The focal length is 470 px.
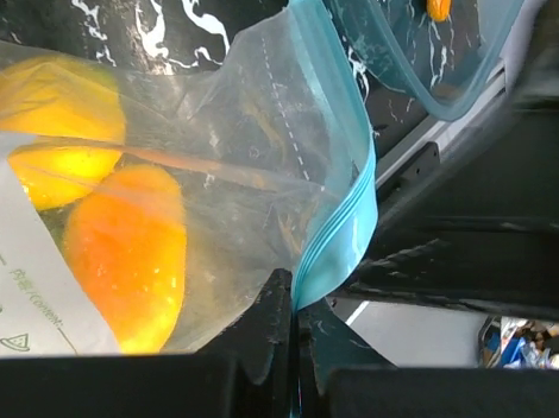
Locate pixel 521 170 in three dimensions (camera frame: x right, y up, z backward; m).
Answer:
(0.064, 0.010, -0.118)

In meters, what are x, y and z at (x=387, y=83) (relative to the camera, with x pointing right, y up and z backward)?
(0.105, 0.122, -0.449)

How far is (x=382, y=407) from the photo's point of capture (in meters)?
0.032

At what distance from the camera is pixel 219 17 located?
0.337 metres

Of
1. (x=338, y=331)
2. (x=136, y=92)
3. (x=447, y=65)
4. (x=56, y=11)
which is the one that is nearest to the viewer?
(x=338, y=331)

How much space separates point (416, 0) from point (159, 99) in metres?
0.322

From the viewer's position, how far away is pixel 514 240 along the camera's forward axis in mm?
116

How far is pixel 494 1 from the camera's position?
1.856 ft

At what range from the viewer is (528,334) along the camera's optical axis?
130.10 inches

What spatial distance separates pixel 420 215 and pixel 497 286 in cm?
2.7

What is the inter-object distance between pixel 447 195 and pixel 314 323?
0.053m

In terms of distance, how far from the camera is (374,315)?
1.802 ft

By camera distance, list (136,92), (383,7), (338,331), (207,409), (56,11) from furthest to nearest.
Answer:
(383,7), (136,92), (56,11), (338,331), (207,409)

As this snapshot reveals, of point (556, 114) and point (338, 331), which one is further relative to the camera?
point (556, 114)

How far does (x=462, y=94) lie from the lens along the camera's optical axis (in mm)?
460

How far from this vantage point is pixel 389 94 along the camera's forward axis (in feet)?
1.620

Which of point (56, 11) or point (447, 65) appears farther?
point (447, 65)

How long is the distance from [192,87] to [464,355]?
0.677m

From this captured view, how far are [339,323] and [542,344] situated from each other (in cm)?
388.6

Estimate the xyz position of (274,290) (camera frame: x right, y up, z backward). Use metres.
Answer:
(-0.001, -0.021, -0.122)

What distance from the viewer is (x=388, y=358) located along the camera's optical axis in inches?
23.46

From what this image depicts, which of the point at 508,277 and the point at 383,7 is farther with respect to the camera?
the point at 383,7

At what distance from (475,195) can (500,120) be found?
21 millimetres
